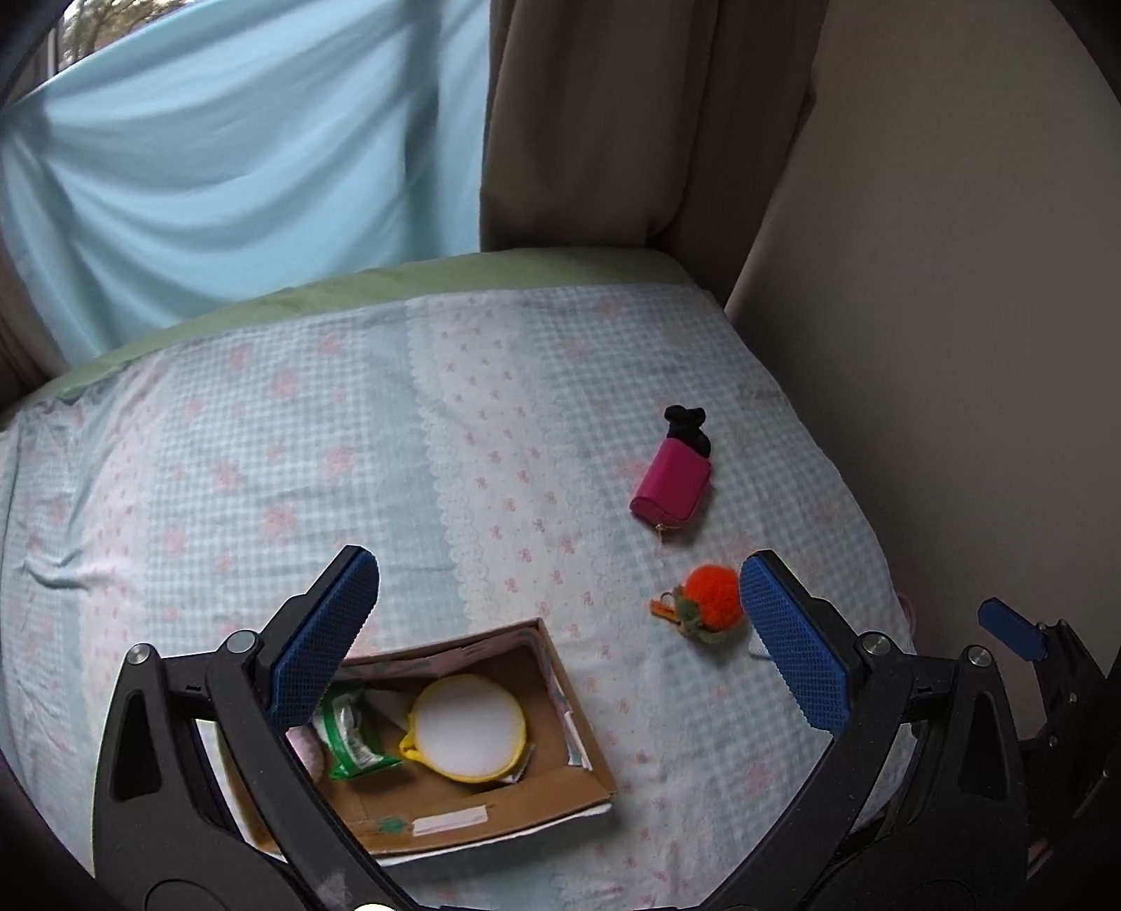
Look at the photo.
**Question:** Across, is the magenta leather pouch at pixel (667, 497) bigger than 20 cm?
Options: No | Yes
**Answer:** No

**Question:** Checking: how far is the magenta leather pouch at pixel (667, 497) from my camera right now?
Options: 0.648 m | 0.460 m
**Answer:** 0.460 m

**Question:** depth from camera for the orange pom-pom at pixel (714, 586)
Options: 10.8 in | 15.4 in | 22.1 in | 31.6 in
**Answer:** 15.4 in

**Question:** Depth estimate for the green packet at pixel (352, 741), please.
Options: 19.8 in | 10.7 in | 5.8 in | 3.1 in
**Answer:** 10.7 in

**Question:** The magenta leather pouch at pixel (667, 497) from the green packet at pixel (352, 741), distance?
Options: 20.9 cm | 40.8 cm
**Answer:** 40.8 cm

